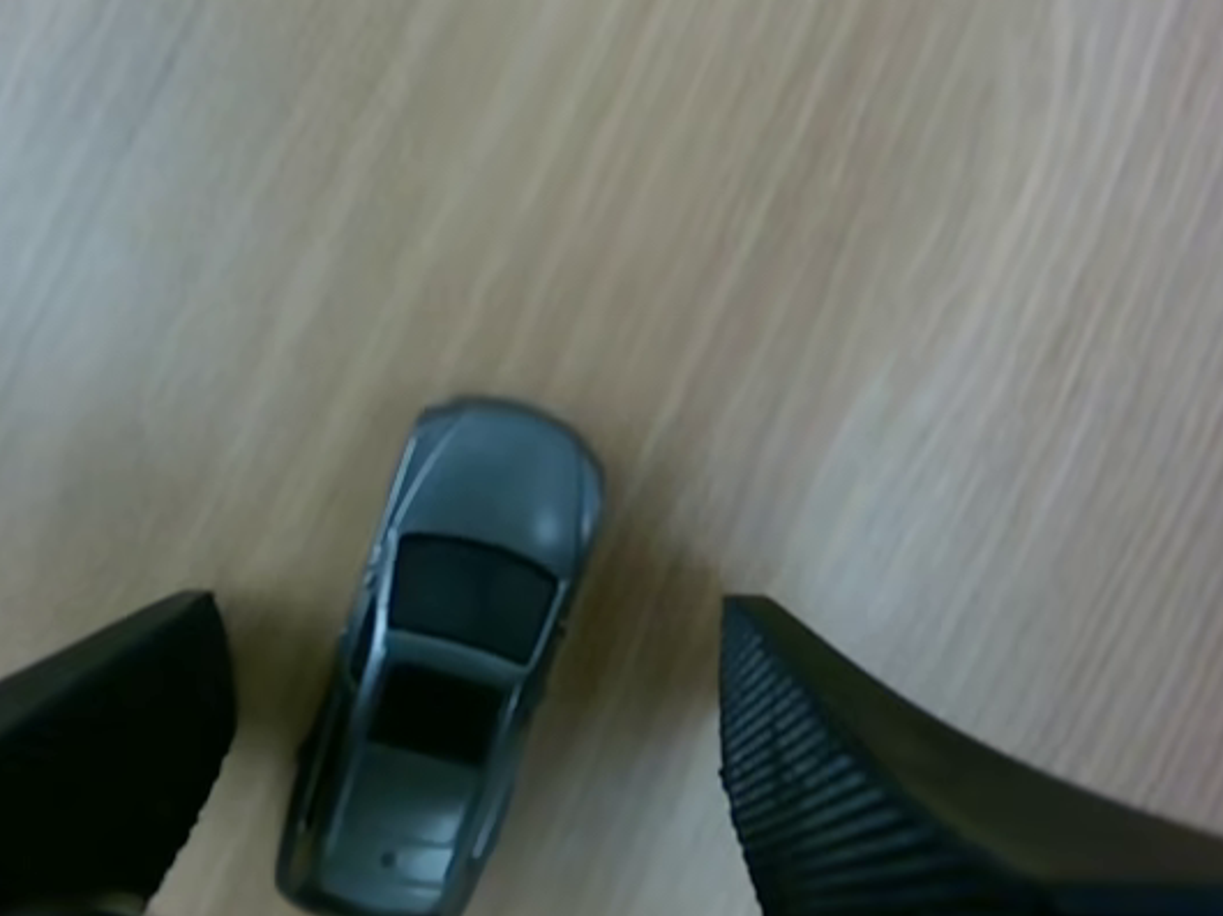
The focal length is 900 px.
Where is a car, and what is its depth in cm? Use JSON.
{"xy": [409, 757], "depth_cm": 10.2}
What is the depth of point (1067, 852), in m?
0.06
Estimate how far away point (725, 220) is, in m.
0.12
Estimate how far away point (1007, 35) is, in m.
0.12
